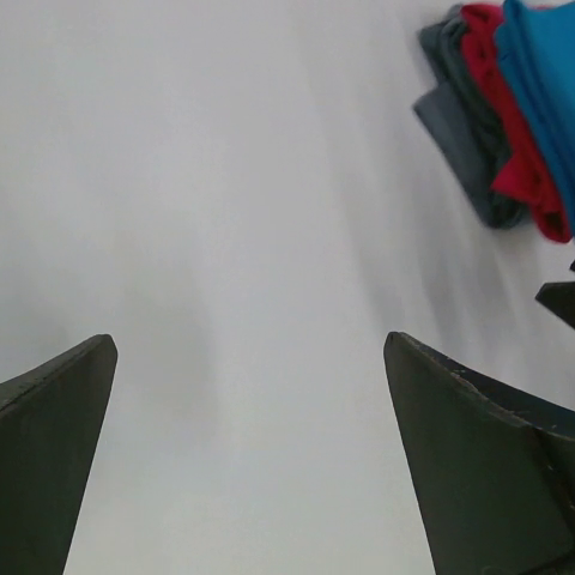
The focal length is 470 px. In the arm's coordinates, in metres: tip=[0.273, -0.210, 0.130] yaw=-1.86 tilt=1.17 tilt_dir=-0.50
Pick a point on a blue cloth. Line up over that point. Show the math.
Blue cloth: pixel (564, 54)
Spot straight below the gripper: (151, 367)
Gap right in the picture ≈ 0.280 m
Gap up in the picture ≈ 0.235 m
Picture right, in the arm's axes = (cos(yaw), sin(yaw)) = (cos(-1.86), sin(-1.86)) = (-0.285, -0.958)
Picture up, in the arm's axes = (-sin(yaw), cos(yaw)) = (0.958, -0.285)
Move = gap right × picture right + gap up × picture up = 0.280 × (-0.285, -0.958) + 0.235 × (0.958, -0.285) = (0.145, -0.335) m
New position = tip + move = (0.273, -0.210) + (0.145, -0.335) = (0.418, -0.545) m
Length of the move = √(0.145² + (-0.335)²) = 0.365 m
Already lined up (within 0.02 m)? 0.365 ≥ 0.02, so no
